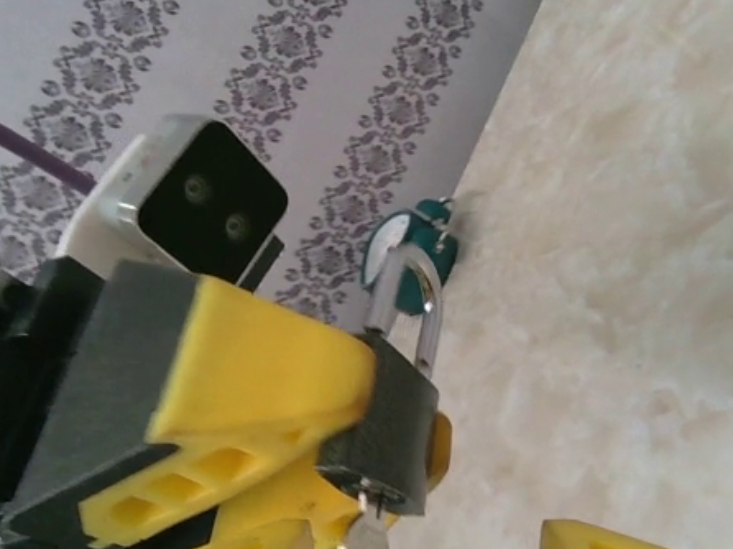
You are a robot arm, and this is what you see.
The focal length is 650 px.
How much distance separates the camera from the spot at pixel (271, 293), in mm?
683
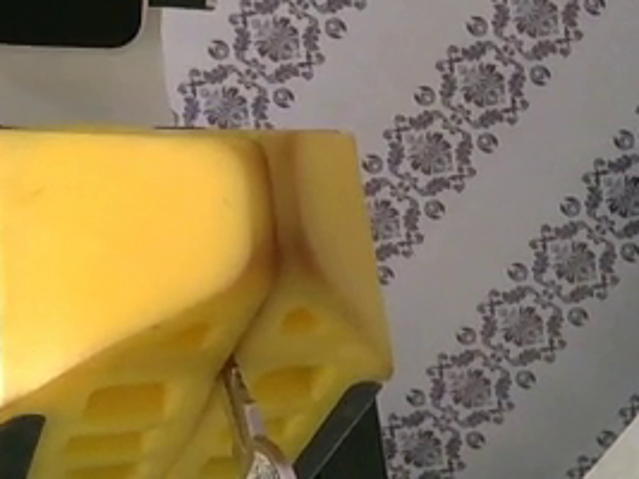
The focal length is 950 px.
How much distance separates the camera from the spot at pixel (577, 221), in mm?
690
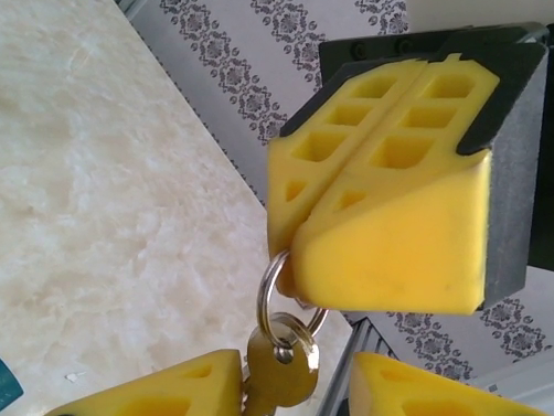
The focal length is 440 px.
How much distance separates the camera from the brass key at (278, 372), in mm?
85
